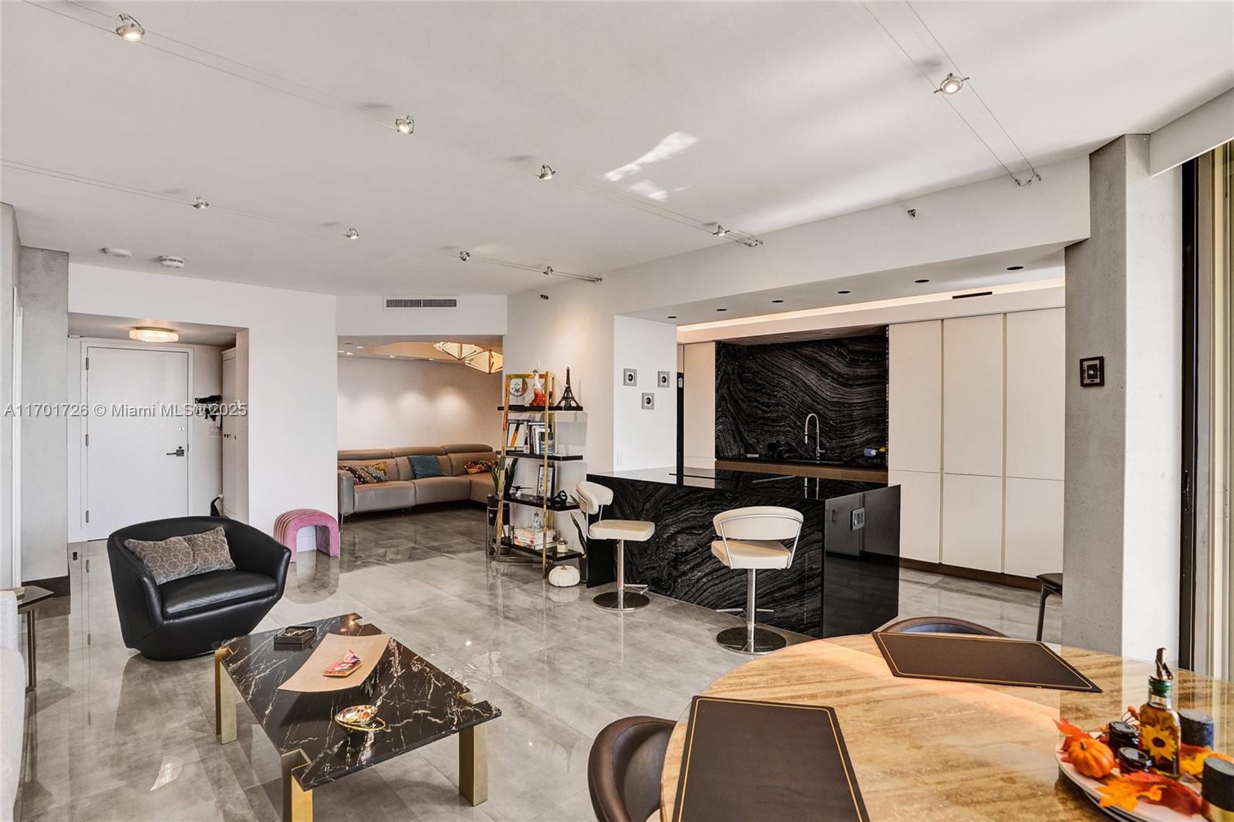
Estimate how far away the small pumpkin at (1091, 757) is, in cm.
98.5
